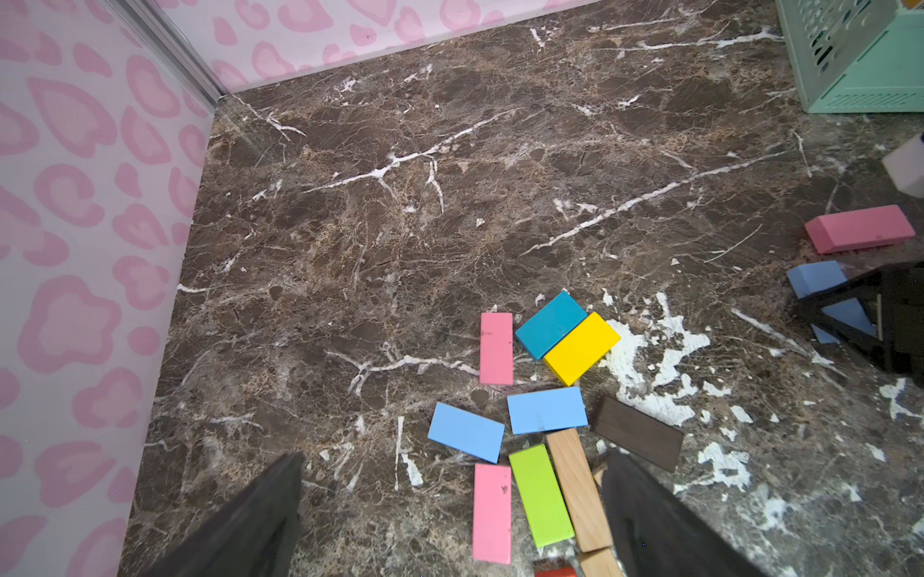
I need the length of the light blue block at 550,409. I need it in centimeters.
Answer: 6.0
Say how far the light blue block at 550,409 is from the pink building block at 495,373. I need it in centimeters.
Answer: 5.1
